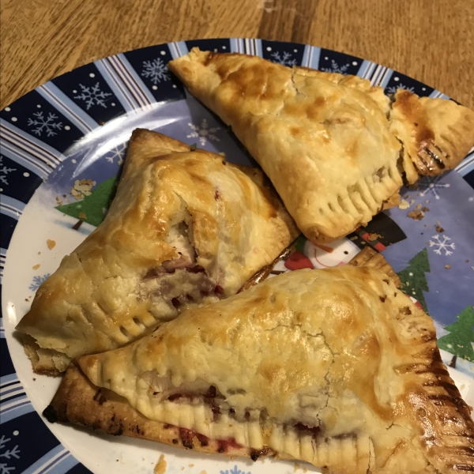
When you look at this photo, can you tell me which of the two, the spot at (130, 37) or the triangular hand pie at (156, 250), is positioned farther away from the camera that took it?
The spot at (130, 37) is more distant.
How far back from the lens is the spot at (227, 374)? Roughly is fine.
29 cm from the camera.
What is the depth value of the spot at (20, 49)? Roughly is fine.
It's about 42 cm away.
Tell me the distance from the viewpoint to the spot at (72, 50). Roughly is fine.
I'd estimate 42 cm.
